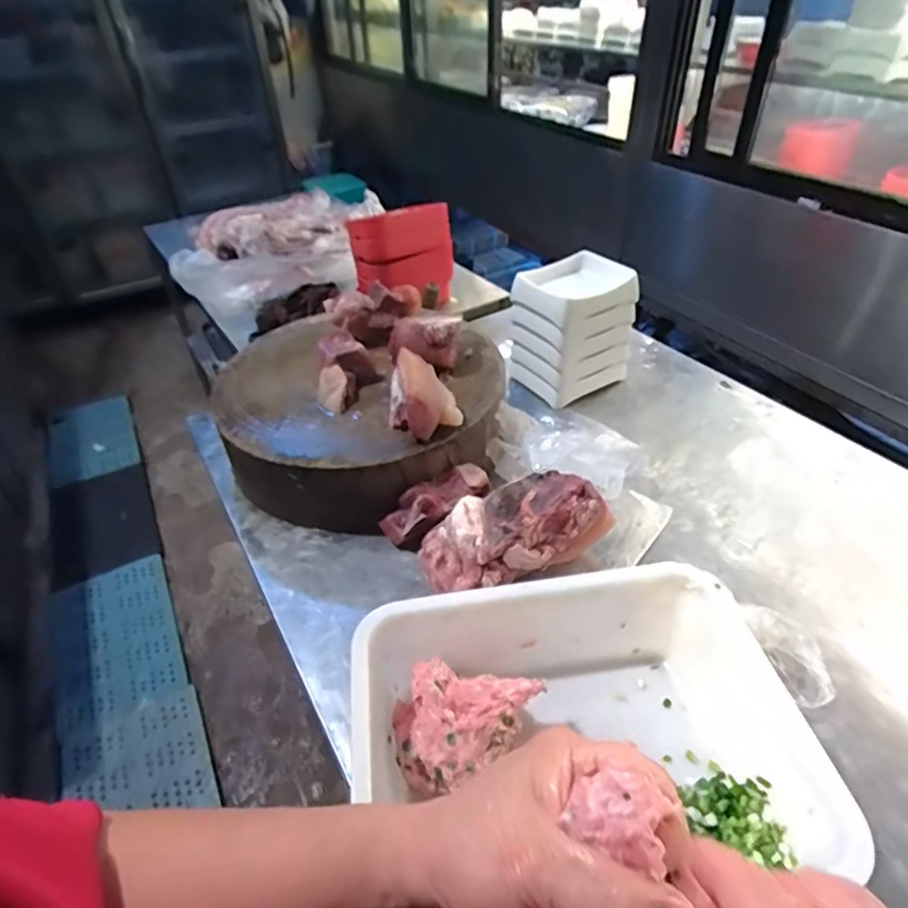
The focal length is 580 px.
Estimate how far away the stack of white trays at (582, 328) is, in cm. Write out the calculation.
Endpoints: (572, 254), (572, 403)
Actual span ~ 23.3 cm
Span in pixels = 403 - 254 = 149 px
Distance from the camera = focal length * actual span / span in pixels = 580 * 23.3 / 149 = 90.7 cm
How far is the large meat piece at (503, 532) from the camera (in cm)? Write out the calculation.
Endpoints: (420, 563), (604, 499)
Actual span ~ 22.0 cm
Span in pixels = sqrt((604 - 420)**2 + (563 - 499)**2) = 195 px
Distance from the camera = focal length * actual span / span in pixels = 580 * 22.0 / 195 = 65.4 cm
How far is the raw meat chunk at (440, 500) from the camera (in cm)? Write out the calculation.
Endpoints: (387, 538), (479, 466)
Actual span ~ 14.1 cm
Span in pixels = sqrt((479 - 387)**2 + (538 - 466)**2) = 117 px
Distance from the camera = focal length * actual span / span in pixels = 580 * 14.1 / 117 = 69.9 cm
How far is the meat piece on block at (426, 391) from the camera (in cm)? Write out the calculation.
Endpoints: (417, 354), (418, 441)
Actual span ~ 10.7 cm
Span in pixels = sqrt((418 - 417)**2 + (441 - 354)**2) = 87 px
Distance from the camera = focal length * actual span / span in pixels = 580 * 10.7 / 87 = 71.3 cm
